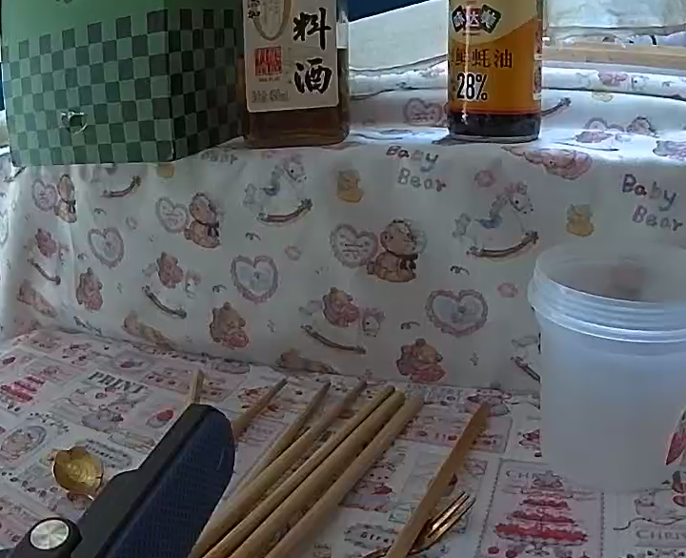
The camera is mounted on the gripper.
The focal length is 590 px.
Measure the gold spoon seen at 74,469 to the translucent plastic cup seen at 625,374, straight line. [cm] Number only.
26.7
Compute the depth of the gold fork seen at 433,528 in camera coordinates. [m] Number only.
0.240
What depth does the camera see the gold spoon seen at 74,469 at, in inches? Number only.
10.6
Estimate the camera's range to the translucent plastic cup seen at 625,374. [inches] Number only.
8.6
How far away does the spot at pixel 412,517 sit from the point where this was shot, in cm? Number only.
24.6
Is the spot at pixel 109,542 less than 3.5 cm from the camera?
No.
